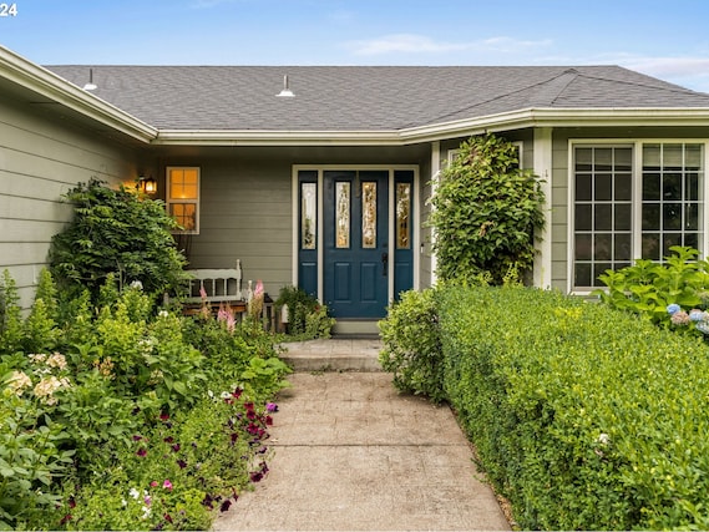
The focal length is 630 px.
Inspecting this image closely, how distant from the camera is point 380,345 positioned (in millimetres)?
7451

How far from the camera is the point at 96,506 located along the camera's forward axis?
2.86m

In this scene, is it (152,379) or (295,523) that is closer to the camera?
(295,523)

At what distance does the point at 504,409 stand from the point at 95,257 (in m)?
4.07

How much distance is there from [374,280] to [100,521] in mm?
5769

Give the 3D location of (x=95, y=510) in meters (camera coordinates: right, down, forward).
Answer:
(-1.16, 1.09, 2.85)

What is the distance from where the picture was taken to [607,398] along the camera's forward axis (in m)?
2.02

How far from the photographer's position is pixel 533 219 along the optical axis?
6008 millimetres

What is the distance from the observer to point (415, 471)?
12.7 ft

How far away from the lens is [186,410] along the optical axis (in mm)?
4563

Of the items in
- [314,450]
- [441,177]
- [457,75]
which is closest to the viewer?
[314,450]

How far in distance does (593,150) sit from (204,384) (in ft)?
13.7

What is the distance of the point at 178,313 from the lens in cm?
646

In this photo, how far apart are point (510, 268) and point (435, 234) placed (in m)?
0.85

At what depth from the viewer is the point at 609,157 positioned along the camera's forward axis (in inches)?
239

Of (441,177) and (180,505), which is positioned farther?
(441,177)

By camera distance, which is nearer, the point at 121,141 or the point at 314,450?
the point at 314,450

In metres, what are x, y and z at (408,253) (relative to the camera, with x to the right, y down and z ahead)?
(0.70, -0.16, 8.32)

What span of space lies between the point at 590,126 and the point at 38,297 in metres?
4.95

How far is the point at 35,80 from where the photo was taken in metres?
4.30

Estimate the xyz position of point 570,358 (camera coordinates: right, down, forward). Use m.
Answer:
(0.89, 0.38, 2.60)

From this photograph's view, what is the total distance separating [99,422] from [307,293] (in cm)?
510

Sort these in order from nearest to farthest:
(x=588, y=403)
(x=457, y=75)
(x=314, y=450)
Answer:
(x=588, y=403), (x=314, y=450), (x=457, y=75)
